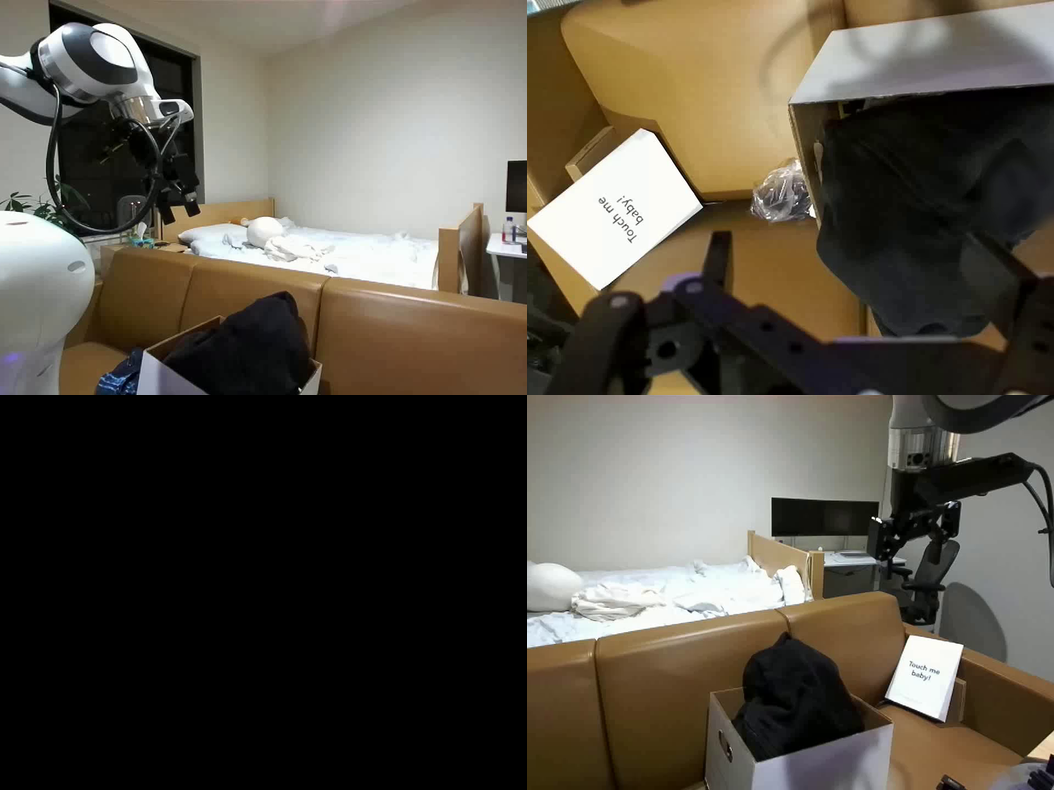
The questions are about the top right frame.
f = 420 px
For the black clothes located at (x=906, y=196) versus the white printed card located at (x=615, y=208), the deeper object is the white printed card.
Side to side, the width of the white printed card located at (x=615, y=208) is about 12.3 in.
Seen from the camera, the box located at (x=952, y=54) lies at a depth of 22.0 in.
